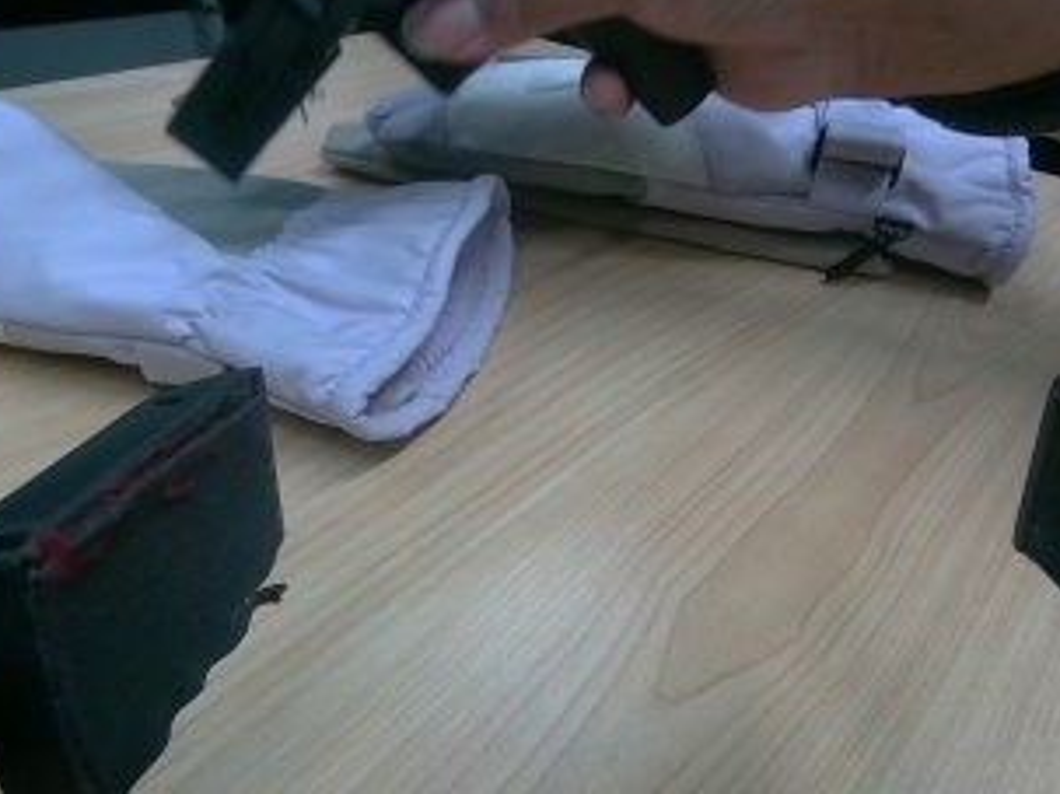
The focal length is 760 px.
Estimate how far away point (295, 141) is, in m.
0.363
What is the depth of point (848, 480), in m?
0.190
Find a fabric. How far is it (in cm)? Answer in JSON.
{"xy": [820, 173], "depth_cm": 26.6}
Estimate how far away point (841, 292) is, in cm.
27.0
